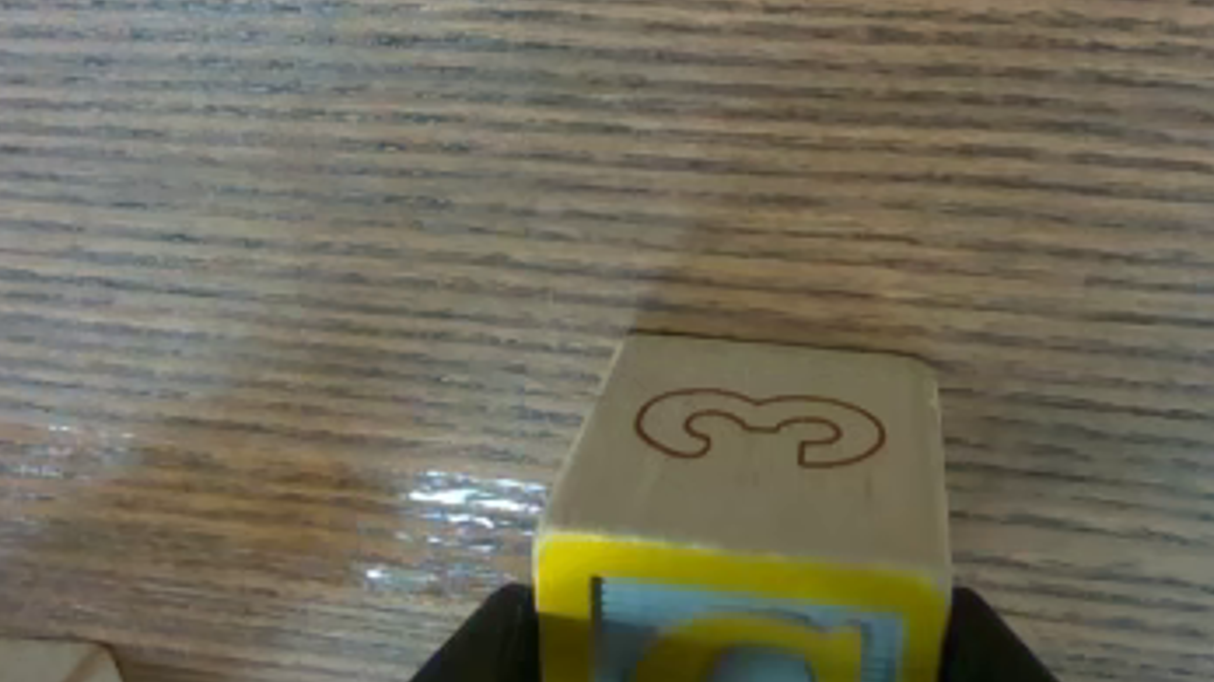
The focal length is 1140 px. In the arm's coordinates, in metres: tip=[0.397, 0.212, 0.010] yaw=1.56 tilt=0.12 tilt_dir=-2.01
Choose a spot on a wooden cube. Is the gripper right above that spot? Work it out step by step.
Wooden cube: pixel (743, 529)
Where the gripper would land: (735, 640)
Gap right in the image: about 0.001 m
Gap up in the image: about 0.017 m
Image right, in the arm's axes = (cos(yaw), sin(yaw)) = (cos(1.56), sin(1.56)) = (0.011, 1.000)
Image up, in the arm's axes = (-sin(yaw), cos(yaw)) = (-1.000, 0.011)
Move = gap right * image right + gap up * image up = 0.001 * (0.011, 1.000) + 0.017 * (-1.000, 0.011) = (-0.017, 0.001) m
Goal = tip + move = (0.397, 0.212) + (-0.017, 0.001) = (0.380, 0.213) m
Distance to move = sqrt((-0.017)^2 + 0.001^2) = 0.017 m
Lined up (within 0.02 m)? 0.017 < 0.02, so yes
